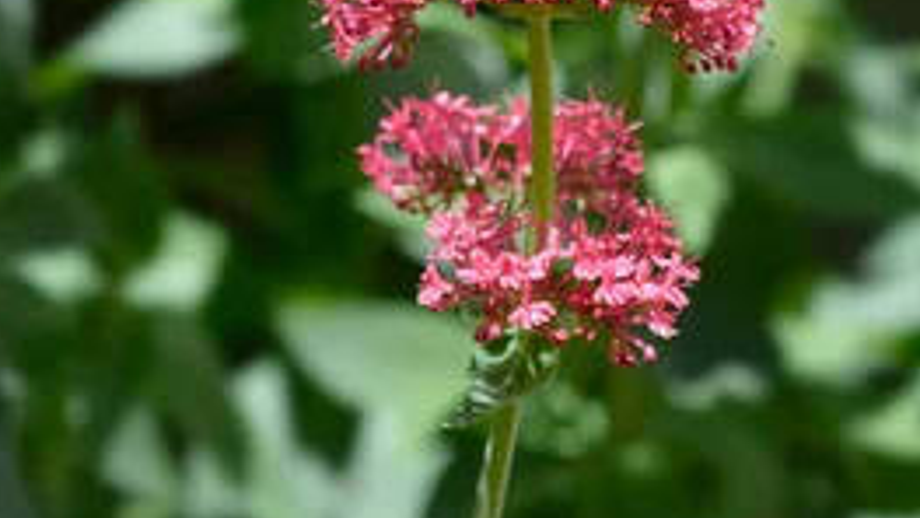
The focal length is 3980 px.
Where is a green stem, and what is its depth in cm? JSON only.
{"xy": [543, 120], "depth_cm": 51.0}
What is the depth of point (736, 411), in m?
0.817
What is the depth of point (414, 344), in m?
0.824
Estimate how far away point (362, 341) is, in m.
0.823
